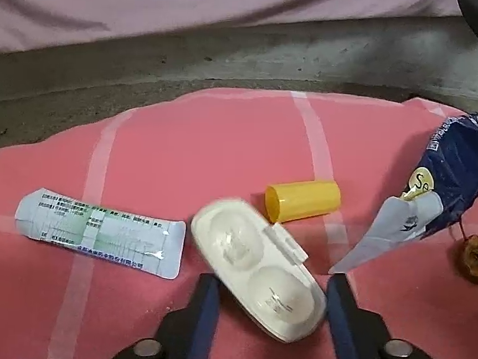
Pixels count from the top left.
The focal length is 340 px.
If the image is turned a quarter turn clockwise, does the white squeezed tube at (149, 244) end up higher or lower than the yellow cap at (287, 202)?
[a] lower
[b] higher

[b]

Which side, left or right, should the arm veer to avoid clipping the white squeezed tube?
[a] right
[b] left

[a]

